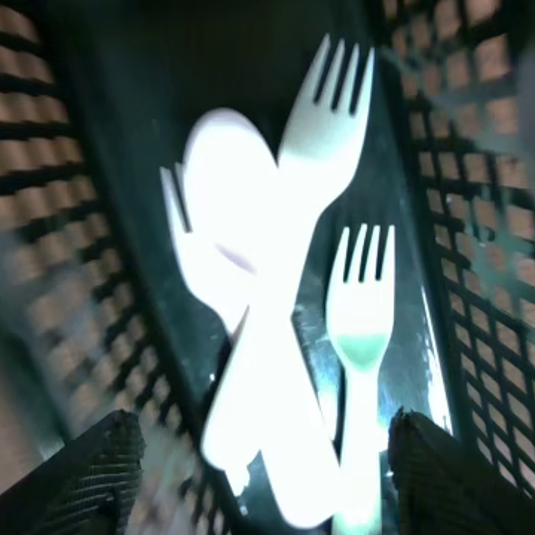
forward TCP travel left to the fork at [361, 306] = 8 centimeters
claw tip to the black basket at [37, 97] distance = 11 centimeters
the fork at [361, 306] left/right from fingers = right 4 centimeters
